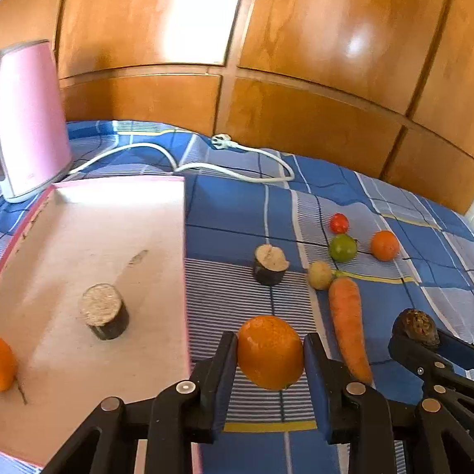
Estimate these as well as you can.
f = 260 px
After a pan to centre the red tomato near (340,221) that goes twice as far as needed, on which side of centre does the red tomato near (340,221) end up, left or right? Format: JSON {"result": "left"}
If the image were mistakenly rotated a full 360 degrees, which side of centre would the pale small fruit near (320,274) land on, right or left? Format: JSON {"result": "right"}
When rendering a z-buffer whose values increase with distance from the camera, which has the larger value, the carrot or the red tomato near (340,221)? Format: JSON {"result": "the red tomato"}
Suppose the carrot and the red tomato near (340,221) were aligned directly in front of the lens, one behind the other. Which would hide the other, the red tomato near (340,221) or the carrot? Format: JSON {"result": "the carrot"}
